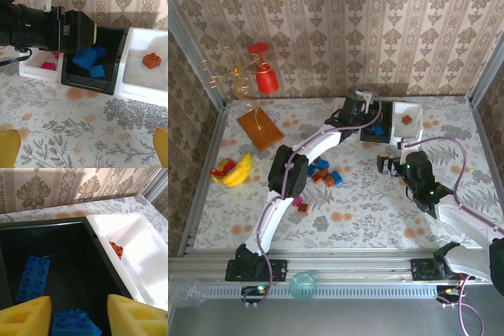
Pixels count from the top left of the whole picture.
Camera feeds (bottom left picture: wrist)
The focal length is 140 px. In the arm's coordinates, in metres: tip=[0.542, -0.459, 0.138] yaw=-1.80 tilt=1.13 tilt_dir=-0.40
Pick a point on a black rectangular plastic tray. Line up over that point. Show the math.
Black rectangular plastic tray: pixel (79, 248)
Where the gripper would land: (52, 325)
Offset right in the picture ≈ 0.021 m
Offset up in the picture ≈ 0.094 m
Picture right, in the arm's axes = (cos(yaw), sin(yaw)) = (cos(-1.80), sin(-1.80)) = (-0.227, -0.974)
Picture up, in the arm's axes = (-sin(yaw), cos(yaw)) = (0.974, -0.227)
Move = offset right * picture right + offset up * picture up = 0.021 * (-0.227, -0.974) + 0.094 * (0.974, -0.227) = (0.087, -0.042) m
Target = tip + move = (0.542, -0.459) + (0.087, -0.042) = (0.629, -0.501) m
Length of the move = sqrt(0.087^2 + (-0.042)^2) = 0.097 m
Lined up to begin with (within 0.02 m)? 0.097 >= 0.02, so no
